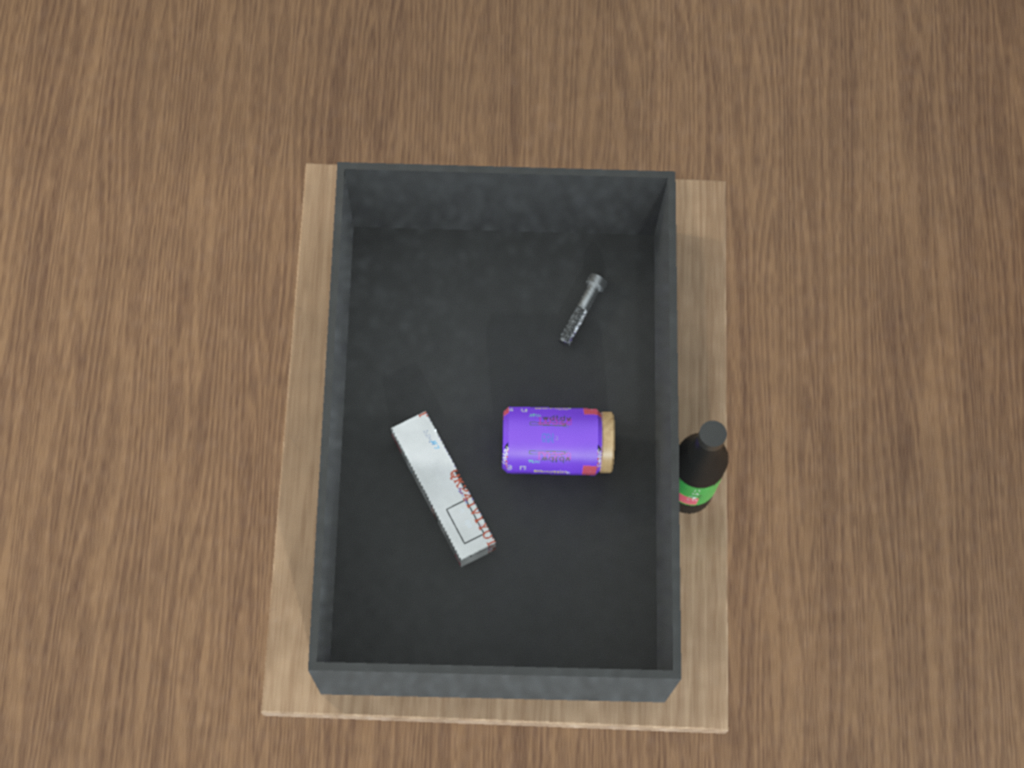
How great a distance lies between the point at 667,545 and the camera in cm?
194.8

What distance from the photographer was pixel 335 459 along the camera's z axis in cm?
202.2

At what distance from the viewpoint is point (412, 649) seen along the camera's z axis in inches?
79.79

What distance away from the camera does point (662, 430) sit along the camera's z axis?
2036mm

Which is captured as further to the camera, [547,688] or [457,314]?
[457,314]

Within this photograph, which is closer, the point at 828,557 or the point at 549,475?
the point at 549,475

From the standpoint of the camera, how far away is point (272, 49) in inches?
119.82

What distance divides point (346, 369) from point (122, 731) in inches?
33.62

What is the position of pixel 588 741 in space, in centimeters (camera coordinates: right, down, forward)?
(11.8, 55.1, 266.8)

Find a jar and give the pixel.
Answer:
(558, 441)

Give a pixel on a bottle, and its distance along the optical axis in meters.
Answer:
(701, 466), 1.935 meters

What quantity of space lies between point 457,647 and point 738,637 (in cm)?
81.8

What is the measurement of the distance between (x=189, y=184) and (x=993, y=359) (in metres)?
1.387

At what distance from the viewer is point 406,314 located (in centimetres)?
216.2

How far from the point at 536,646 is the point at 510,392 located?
0.315 metres

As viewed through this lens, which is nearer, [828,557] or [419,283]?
[419,283]

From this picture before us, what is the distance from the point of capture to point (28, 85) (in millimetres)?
3010

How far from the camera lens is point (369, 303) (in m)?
2.166

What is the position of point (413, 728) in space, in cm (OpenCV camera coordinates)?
(-15.2, 53.1, 266.8)
